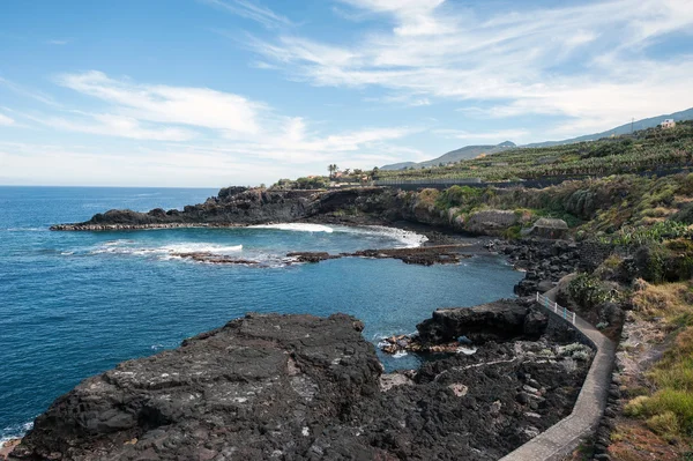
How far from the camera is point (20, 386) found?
2241 centimetres

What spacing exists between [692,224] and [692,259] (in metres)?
9.63

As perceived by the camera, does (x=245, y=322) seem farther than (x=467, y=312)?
No

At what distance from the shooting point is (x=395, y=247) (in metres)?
65.6

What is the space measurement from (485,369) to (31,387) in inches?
900

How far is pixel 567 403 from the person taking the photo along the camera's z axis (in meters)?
17.3

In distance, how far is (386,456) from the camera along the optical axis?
14203 mm

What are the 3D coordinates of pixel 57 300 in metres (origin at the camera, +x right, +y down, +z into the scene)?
(-24.88, 6.06, 37.72)

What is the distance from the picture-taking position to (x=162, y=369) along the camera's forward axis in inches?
699

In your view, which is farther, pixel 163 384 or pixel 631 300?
pixel 631 300

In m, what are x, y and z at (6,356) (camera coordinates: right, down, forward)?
(-20.06, 7.43, 25.88)

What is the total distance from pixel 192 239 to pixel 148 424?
2587 inches

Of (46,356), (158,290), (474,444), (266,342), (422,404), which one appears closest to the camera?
(474,444)

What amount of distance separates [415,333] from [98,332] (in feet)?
72.1

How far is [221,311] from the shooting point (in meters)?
35.3

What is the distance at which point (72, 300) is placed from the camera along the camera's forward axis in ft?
124

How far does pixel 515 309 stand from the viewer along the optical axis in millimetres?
30516

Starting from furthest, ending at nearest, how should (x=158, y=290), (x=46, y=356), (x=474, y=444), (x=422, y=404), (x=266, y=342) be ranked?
(x=158, y=290), (x=46, y=356), (x=266, y=342), (x=422, y=404), (x=474, y=444)

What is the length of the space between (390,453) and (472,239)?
6108 cm

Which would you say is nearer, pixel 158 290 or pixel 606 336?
pixel 606 336

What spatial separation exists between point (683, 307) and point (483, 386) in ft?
36.4

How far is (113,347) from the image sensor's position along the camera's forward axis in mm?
27484

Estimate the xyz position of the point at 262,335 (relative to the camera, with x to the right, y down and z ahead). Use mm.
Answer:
(-4182, 5249, 21906)
